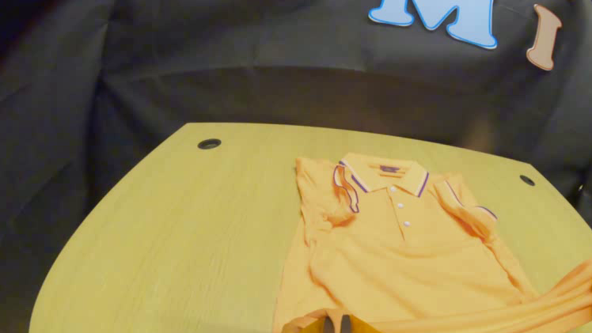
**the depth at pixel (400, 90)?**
63.3 centimeters

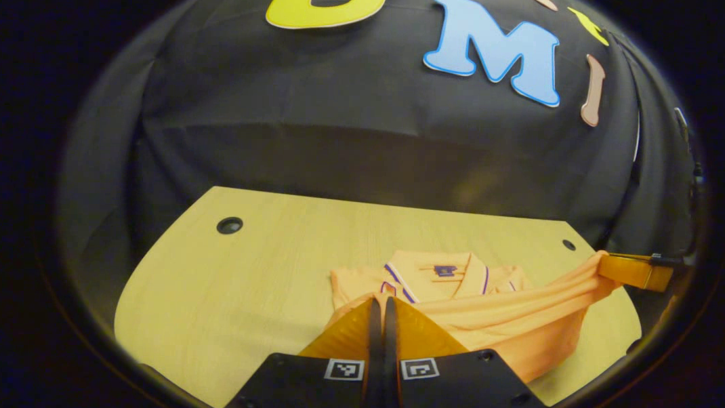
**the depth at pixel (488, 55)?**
32.1 centimeters

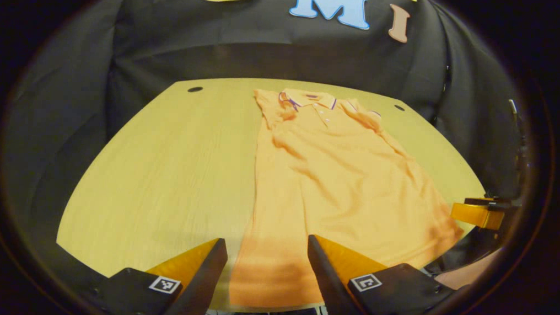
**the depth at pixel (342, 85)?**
75.8 centimeters

